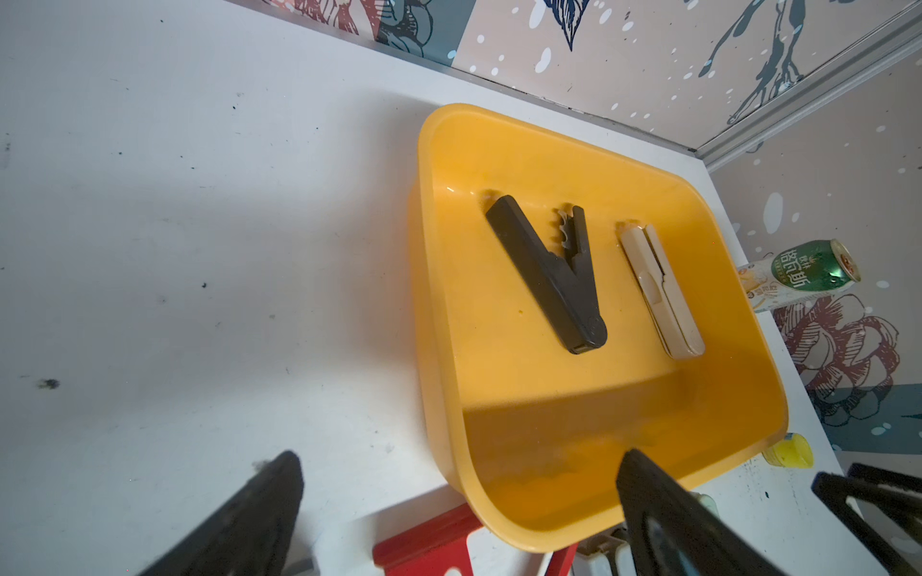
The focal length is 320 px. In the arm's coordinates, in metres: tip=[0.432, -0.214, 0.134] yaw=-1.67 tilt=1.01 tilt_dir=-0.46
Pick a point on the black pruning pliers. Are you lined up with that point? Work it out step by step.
Black pruning pliers: pixel (558, 279)
Going straight down, the gripper lands at: (363, 456)
Offset right in the image ≈ 0.135 m
Offset up in the image ≈ 0.120 m
Image right, in the arm's axes = (cos(yaw), sin(yaw)) = (cos(-1.67), sin(-1.67)) = (-0.099, -0.995)
Image up, in the arm's axes = (-sin(yaw), cos(yaw)) = (0.995, -0.099)
Move = offset right * image right + offset up * image up = 0.135 * (-0.099, -0.995) + 0.120 * (0.995, -0.099) = (0.106, -0.146) m
Target = tip + move = (0.432, -0.214) + (0.106, -0.146) = (0.538, -0.360) m
Distance to move = sqrt(0.106^2 + (-0.146)^2) = 0.180 m
Lined up (within 0.02 m)? 0.180 >= 0.02, so no
